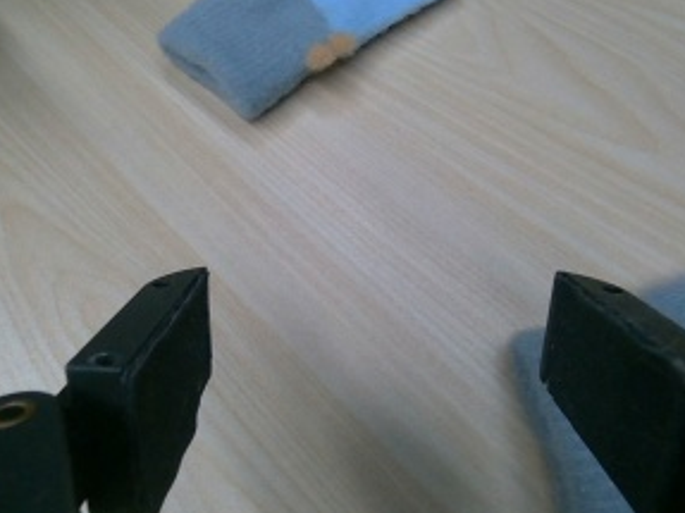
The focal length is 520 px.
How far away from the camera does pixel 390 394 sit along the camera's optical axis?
0.142 metres

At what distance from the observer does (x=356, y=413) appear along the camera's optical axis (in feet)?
0.459

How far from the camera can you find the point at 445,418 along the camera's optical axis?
13.8 cm

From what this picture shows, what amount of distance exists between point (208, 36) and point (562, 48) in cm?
13.0

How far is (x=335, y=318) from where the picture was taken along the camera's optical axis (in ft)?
0.500

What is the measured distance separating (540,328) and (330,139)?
0.093 m

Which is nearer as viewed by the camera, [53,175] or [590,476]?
[590,476]

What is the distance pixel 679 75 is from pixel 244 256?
16.4cm

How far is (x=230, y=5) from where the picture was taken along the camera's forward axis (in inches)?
7.57

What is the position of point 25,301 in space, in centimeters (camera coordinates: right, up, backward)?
(-10.0, -1.4, -16.0)

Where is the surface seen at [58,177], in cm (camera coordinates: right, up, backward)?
(-10.2, 2.8, -18.2)

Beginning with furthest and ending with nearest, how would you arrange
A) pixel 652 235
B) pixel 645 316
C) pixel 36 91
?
1. pixel 36 91
2. pixel 652 235
3. pixel 645 316

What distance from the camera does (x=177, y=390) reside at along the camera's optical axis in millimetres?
76

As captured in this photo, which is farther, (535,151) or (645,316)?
(535,151)

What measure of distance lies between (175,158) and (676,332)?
0.158m

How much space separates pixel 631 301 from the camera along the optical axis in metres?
0.085

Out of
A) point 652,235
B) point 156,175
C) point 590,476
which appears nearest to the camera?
point 590,476

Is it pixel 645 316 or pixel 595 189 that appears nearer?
pixel 645 316

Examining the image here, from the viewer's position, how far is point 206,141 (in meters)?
0.185

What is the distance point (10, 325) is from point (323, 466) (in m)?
0.106

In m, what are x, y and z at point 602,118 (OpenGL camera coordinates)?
(0.089, 0.047, -0.179)

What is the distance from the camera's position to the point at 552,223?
16.3cm

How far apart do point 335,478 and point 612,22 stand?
19.1cm
